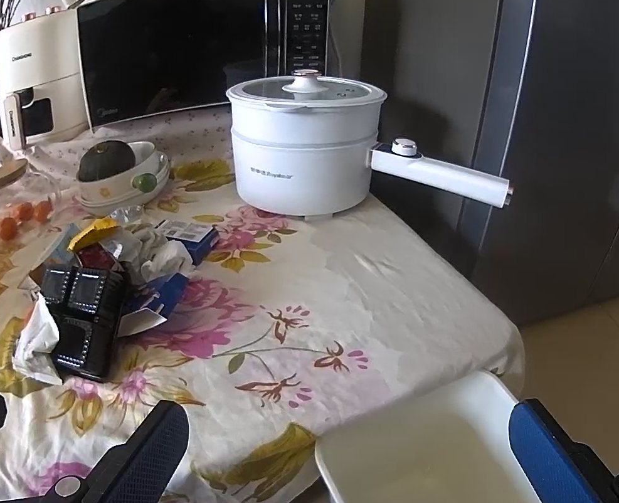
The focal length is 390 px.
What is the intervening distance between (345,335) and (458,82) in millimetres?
450

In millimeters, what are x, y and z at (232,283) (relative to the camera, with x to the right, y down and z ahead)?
(-90, 37, 447)

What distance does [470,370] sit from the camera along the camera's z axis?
0.349m

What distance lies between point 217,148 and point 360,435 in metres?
0.602

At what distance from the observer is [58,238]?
45.4 cm

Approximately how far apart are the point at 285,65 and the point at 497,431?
0.662m

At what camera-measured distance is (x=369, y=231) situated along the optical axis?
541 millimetres

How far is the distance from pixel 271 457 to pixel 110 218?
293 mm

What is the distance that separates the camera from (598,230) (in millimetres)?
628

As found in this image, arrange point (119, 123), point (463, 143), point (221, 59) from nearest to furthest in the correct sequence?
point (463, 143) → point (221, 59) → point (119, 123)

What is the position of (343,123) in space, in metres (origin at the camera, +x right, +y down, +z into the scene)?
(0.041, -0.167, 0.484)

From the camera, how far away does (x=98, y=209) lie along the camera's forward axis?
564mm

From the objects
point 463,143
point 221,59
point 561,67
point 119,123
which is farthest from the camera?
point 119,123

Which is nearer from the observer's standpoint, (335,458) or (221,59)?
(335,458)

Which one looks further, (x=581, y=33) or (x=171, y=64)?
(x=171, y=64)

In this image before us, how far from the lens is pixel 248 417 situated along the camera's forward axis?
298 mm

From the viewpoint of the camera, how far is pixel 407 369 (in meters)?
0.340

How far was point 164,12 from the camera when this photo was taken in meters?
0.535

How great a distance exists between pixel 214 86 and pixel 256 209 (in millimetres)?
261

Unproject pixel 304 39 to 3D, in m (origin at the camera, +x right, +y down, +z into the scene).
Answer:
(-0.018, -0.381, 0.620)

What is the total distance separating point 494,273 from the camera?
60.9cm

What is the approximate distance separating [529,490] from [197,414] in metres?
0.364

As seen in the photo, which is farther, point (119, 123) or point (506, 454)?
point (119, 123)
